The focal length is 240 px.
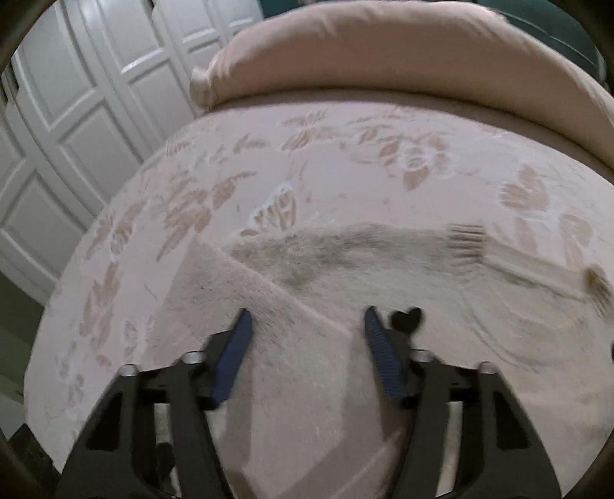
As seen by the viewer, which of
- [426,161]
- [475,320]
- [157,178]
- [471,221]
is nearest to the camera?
[475,320]

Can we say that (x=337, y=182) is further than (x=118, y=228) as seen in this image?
No

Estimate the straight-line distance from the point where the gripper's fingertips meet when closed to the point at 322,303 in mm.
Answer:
20

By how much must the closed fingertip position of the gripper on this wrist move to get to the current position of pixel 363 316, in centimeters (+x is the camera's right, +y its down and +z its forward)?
(3.3, 0.4, 0.5)

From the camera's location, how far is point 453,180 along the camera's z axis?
0.185 meters

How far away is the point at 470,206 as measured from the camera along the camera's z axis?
16.5cm

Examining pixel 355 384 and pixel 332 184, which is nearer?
pixel 355 384

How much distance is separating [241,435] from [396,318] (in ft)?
0.387

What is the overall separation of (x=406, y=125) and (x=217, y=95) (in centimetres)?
39.5

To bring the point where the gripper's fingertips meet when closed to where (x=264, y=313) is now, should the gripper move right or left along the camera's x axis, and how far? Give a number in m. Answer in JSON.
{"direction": "left", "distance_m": 0.027}

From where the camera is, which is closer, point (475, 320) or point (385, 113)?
point (475, 320)

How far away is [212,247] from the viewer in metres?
0.191

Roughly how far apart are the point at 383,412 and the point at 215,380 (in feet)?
0.300

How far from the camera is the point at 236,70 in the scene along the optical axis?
354 mm

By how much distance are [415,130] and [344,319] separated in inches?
9.57

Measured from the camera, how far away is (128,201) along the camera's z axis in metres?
0.288

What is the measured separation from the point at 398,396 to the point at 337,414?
0.060 metres

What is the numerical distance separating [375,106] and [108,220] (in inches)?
17.87

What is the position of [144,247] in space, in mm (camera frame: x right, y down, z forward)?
(-178, -2, 216)

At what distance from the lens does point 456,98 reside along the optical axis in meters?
0.269

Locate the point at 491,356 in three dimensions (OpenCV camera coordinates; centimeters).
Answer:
(11.3, 6.6, 10.0)

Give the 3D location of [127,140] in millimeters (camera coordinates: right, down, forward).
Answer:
(-746, -457, 701)

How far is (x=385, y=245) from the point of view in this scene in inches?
6.28

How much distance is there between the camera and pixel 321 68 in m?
0.316

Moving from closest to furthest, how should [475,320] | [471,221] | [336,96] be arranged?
[475,320]
[471,221]
[336,96]

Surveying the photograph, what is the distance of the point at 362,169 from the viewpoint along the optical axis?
0.215 m

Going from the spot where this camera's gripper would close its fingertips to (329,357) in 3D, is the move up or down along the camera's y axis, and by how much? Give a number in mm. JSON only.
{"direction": "down", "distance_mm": 26}
